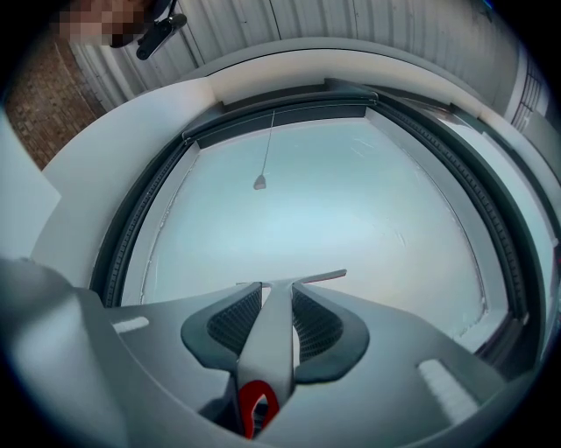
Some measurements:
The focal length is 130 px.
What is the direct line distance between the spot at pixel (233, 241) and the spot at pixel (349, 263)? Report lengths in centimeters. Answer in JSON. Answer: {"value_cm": 20.2}
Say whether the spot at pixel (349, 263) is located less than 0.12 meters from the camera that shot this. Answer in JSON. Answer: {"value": false}
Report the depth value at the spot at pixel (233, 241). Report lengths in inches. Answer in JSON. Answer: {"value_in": 9.4}
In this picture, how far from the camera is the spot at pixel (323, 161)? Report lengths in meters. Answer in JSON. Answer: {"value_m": 0.314}
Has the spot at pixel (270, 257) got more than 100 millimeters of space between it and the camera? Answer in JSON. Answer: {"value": true}
